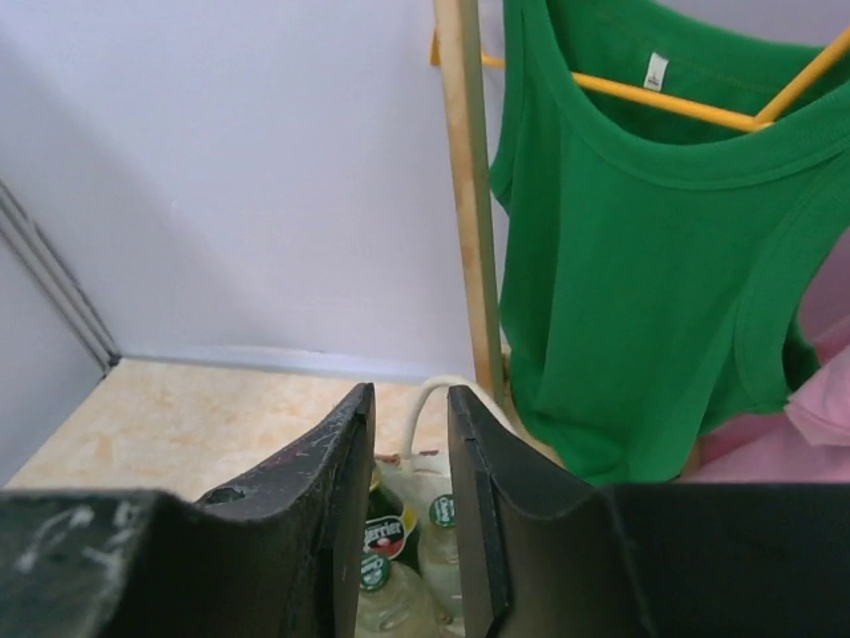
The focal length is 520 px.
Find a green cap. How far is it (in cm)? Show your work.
Pixel: (373, 564)
Endpoints: (375, 553), (375, 590)
Span in the image = 590 − 553 = 37 px
True span ≈ 2.3 cm
Depth = focal length × true span / span in the image = 520 × 2.3 / 37 = 32.3 cm
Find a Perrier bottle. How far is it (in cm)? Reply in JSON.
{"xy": [391, 519], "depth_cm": 40.9}
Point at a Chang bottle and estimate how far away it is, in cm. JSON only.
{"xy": [438, 544], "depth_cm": 38.1}
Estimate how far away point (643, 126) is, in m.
0.301
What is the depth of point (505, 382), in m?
0.658
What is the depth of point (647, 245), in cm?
31.9
